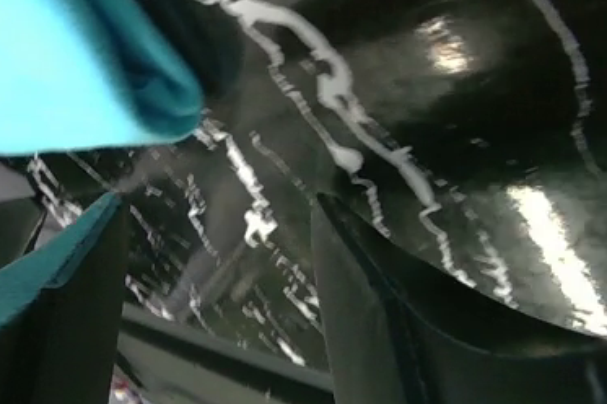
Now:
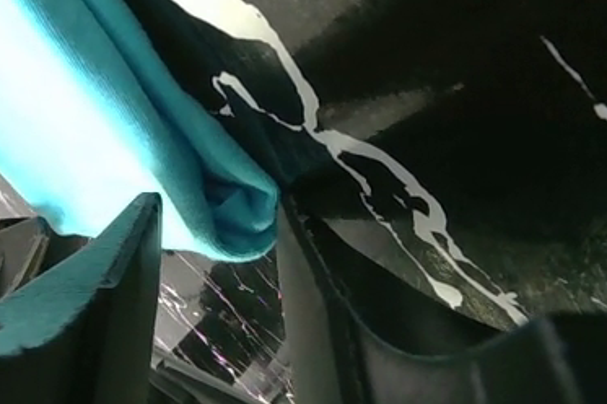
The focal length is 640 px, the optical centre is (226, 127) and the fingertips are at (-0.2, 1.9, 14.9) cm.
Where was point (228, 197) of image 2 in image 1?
[149, 82]
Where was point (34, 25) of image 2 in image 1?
out of view
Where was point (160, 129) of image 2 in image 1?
[83, 9]
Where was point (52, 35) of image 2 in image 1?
out of view
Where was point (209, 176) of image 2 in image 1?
[131, 63]
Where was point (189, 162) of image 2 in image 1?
[113, 47]
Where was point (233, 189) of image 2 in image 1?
[155, 75]
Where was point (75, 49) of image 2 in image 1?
out of view
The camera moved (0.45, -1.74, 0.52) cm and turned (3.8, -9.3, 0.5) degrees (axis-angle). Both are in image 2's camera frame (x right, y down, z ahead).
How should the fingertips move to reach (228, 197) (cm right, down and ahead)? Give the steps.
In image 1: (149, 82)
Lens distortion: small
Without the rotation = (149, 82) rotated by (-3.8, 9.3, -0.5) degrees = (253, 125)
Disparity in y = 125 - 197 = -72 px
Pixels from centre = 125 - 127 = -2 px
Depth = (focal length × move down - pixels from centre × move ahead) / disparity = (640 × (-1.74) - (-2) × 0.52) / (-72) = (-1113.6 - (-1.04)) / (-72) = -1112.56 / (-72) = 15.5 cm
Right of the camera = (x - centre x) × depth / focal length = (228 - 226) × 15.5 / 640 = 0.0 cm
Down from the camera = (y - centre y) × depth / focal length = (197 - 127) × 15.5 / 640 = 1.7 cm
From the fingertips = (right, down, depth) - fingertips = (0.0, 1.7, 15.5) - (-0.2, 1.9, 14.9) = (0.2, -0.2, 0.6) cm
If I closed now, would that point be between the fingertips? yes
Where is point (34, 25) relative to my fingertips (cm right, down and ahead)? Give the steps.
In image 1: out of view, so can't triangulate
Depth ≈ 13.6 cm
Right of the camera = (x - centre x) × depth / focal length = (34 - 226) × 13.6 / 640 = -4.1 cm
Down from the camera = (y - centre y) × depth / focal length = (25 - 127) × 13.6 / 640 = -2.2 cm
From the fingertips = (right, down, depth) - fingertips = (-4.1, -2.2, 13.6) - (-0.2, 1.9, 14.9) = (-3.9, -4.1, -1.3) cm
If I closed now, would that point be between the fingertips? no
